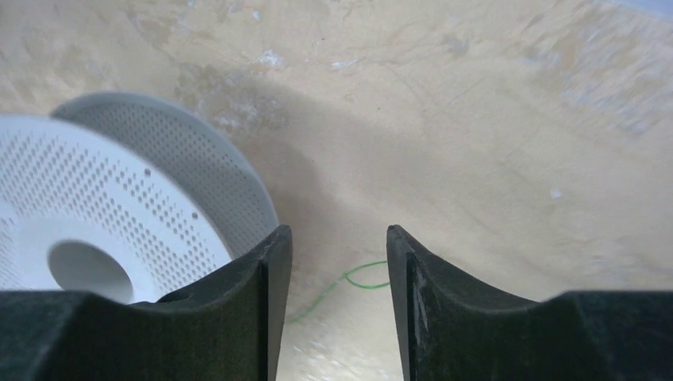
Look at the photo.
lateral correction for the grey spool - left: 124 mm
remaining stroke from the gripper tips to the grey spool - 95 mm
